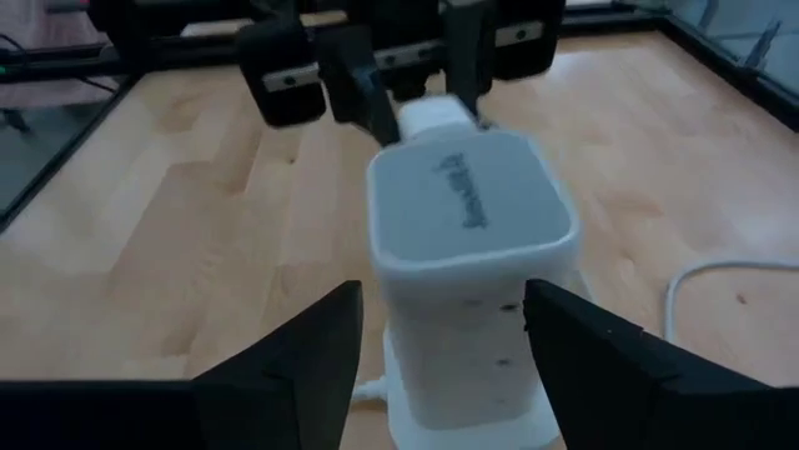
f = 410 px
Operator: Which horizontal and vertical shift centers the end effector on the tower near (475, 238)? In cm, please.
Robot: 1.0 cm right, 1.3 cm up.
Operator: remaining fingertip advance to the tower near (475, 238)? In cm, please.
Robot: 0.8 cm.
